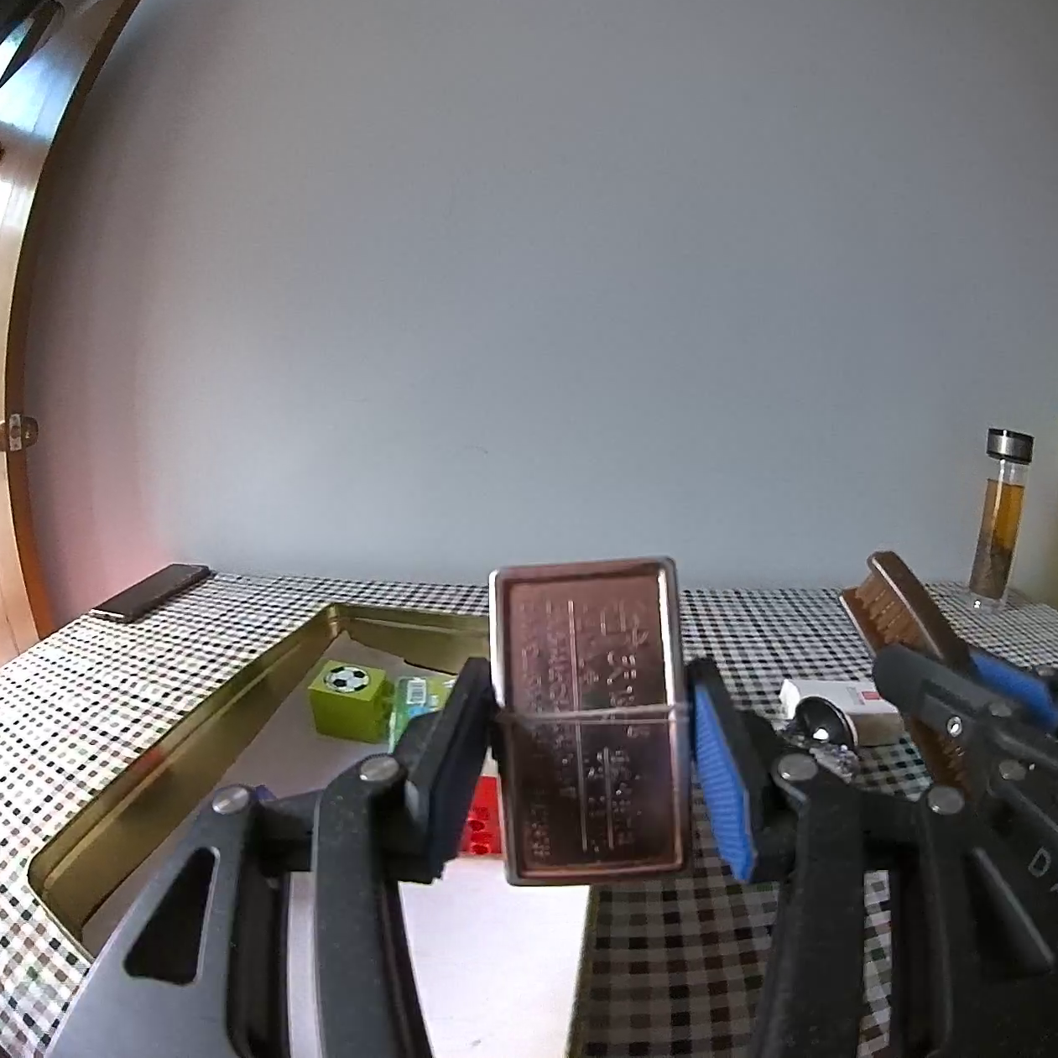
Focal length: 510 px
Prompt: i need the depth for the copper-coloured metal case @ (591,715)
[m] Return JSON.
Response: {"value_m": 0.103}

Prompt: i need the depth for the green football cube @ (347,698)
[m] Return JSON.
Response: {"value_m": 0.239}

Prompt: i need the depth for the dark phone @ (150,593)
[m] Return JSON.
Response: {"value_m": 0.395}

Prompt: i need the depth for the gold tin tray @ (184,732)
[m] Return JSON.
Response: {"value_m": 0.172}

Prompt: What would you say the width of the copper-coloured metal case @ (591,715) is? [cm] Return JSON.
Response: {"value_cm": 4.1}

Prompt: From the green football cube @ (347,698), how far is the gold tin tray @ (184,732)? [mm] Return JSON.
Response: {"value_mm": 92}

